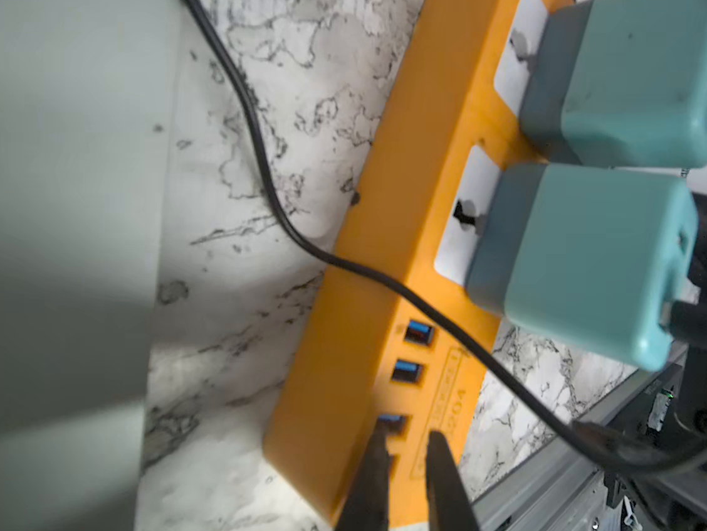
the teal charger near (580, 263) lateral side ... right
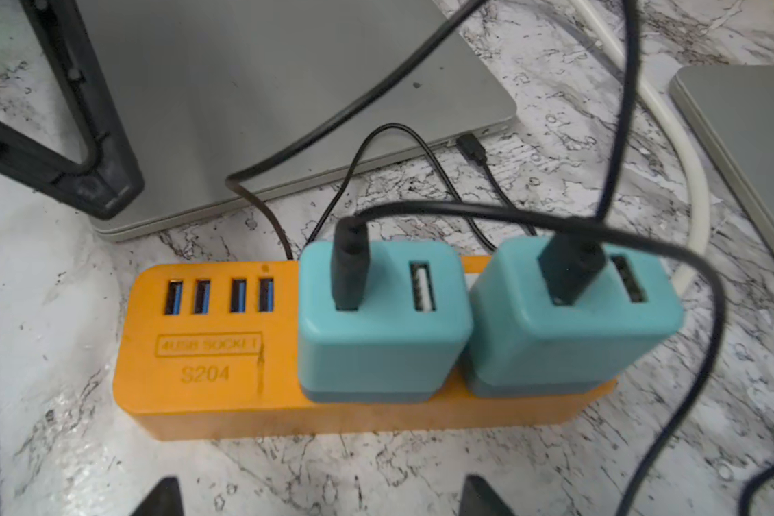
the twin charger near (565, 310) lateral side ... right
